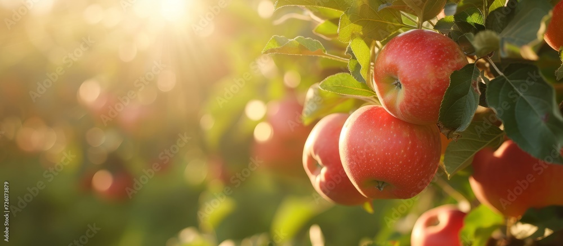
At what distance from the camera does the apple cluster at [389, 126] appear, in cm? 51.8
What would the apple cluster at [389, 126] measure tip to tip, in cm? 14.8
For a two-finger grasp, how wide is the red apple at [388, 153], in cm? 7.5
